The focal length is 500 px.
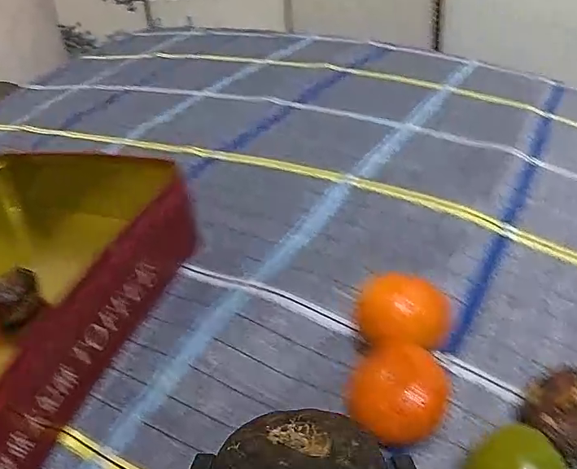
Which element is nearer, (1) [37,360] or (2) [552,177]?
(1) [37,360]

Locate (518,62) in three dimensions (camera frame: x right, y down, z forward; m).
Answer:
(0.400, -0.325, 0.793)

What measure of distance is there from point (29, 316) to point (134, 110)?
283mm

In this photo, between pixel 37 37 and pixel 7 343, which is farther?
pixel 37 37

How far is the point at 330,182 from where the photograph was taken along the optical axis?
0.323 metres

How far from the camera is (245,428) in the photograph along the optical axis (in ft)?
0.353

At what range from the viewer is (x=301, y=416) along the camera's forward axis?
10.9 centimetres

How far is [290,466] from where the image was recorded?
0.307 feet

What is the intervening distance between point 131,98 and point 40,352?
0.392 m

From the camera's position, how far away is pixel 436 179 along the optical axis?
32.1 centimetres

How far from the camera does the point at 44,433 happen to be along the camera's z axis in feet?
0.573

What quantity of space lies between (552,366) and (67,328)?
208 millimetres

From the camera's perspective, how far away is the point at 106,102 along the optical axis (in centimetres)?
50.7

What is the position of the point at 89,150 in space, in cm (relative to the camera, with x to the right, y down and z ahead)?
(-17.2, -7.9, 41.1)

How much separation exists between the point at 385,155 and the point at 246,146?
0.102 metres

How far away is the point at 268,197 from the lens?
31.4 centimetres

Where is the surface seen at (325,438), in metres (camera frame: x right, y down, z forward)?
(0.008, 0.044, 0.101)

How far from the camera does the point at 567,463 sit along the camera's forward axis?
14.8cm

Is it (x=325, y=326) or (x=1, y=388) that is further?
(x=325, y=326)

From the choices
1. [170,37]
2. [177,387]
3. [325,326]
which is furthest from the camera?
[170,37]

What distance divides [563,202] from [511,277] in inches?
3.86

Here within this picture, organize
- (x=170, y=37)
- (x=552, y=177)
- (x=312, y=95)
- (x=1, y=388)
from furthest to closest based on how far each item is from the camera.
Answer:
(x=170, y=37) > (x=312, y=95) > (x=552, y=177) > (x=1, y=388)

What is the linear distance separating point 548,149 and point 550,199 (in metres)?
0.082
